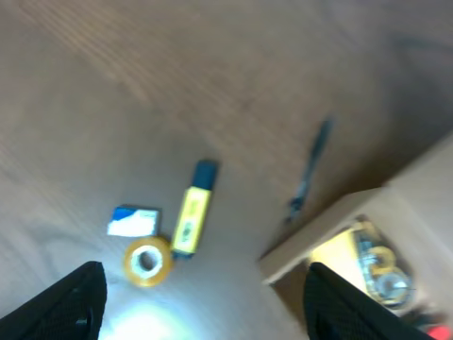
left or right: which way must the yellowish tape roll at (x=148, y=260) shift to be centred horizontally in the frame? Right.
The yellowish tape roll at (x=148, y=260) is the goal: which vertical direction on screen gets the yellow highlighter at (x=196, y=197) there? Down.
